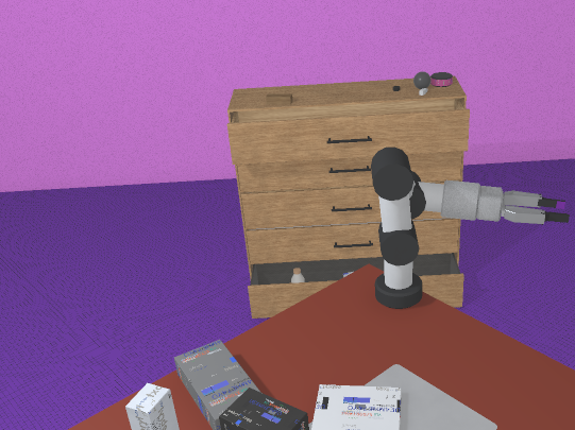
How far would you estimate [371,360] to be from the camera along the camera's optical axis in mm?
1191

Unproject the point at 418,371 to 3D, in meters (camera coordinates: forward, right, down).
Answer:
(1.156, 0.220, 0.263)

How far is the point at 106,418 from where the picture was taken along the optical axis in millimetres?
1126

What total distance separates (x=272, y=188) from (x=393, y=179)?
62.80 inches

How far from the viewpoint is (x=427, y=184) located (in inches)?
50.78

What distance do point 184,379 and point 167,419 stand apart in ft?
0.85

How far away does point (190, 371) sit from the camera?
1.15 metres

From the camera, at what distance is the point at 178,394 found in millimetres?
1162

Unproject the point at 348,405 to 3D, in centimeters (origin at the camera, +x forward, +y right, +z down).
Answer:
(108.3, 9.5, 29.9)

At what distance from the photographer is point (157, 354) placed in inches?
108.08

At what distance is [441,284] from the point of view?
2.77 meters

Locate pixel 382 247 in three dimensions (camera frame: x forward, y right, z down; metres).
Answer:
(1.258, 0.172, 0.060)

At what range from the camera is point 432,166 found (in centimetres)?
269.9

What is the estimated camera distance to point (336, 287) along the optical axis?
55.07 inches
